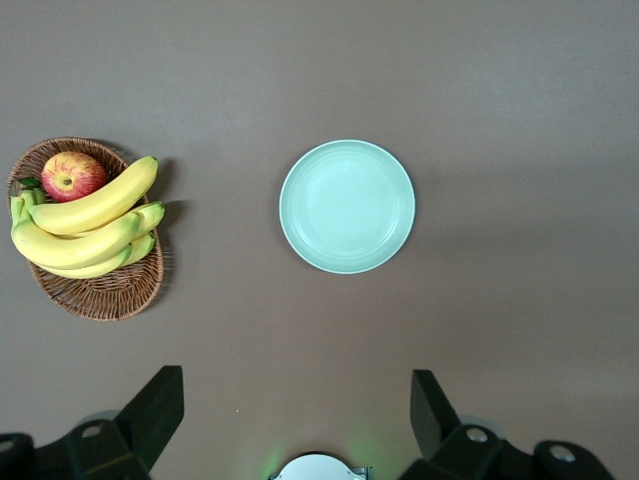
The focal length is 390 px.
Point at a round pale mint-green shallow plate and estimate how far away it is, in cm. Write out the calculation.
Pixel: (346, 197)
Edge pixels: (280, 206), (414, 206)
Size in pixels = 414 − 280 = 134 px
Real size ≈ 19.9 cm
Depth = focal length × real size ÷ size in pixels = 390 × 19.9 ÷ 134 = 57.9 cm
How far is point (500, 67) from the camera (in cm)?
54.1
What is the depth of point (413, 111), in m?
0.557
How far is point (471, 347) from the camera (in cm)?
65.4
